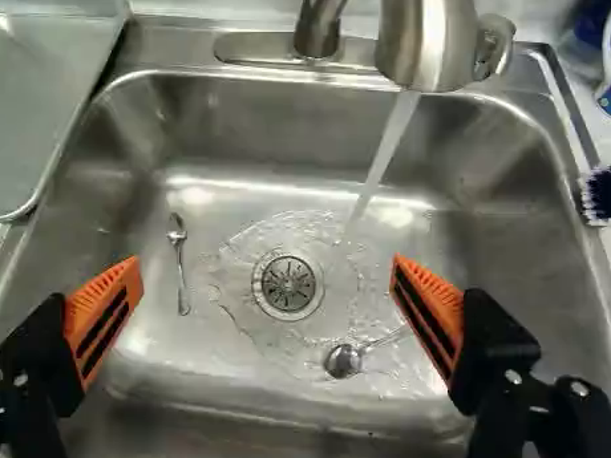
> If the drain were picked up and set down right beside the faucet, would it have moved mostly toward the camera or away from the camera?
toward the camera
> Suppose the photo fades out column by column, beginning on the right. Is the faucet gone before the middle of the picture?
yes
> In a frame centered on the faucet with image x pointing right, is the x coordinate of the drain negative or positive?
negative
